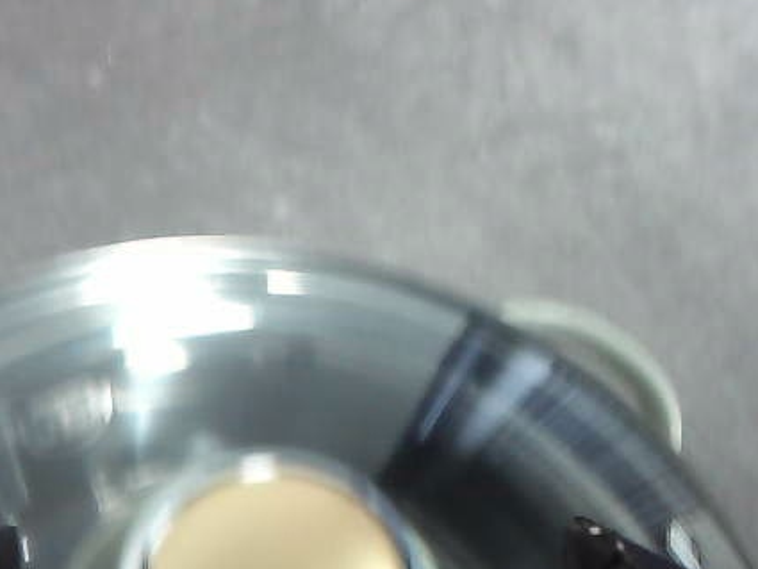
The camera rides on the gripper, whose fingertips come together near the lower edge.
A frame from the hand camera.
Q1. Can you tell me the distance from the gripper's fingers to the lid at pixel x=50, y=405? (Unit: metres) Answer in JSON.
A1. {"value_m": 0.108}

